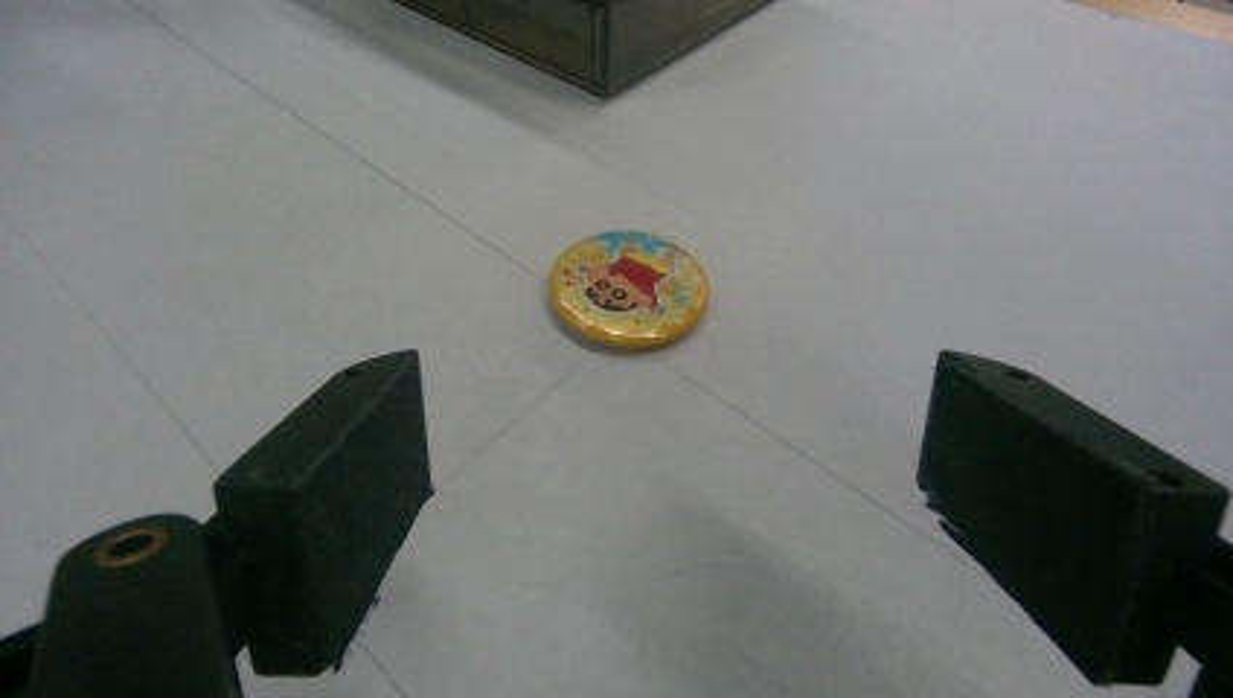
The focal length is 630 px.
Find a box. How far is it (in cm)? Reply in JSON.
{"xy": [600, 42], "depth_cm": 22.2}
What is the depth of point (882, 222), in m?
0.199
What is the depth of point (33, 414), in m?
0.152
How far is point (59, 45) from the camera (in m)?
0.265
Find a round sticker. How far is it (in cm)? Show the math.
Position in the image: (626, 283)
Edge pixels: (551, 290), (708, 290)
Apparent span = 708 - 551 = 157 px
True span ≈ 4.3 cm
Depth = focal length · true span / apparent span = 630 · 4.3 / 157 = 17.3 cm
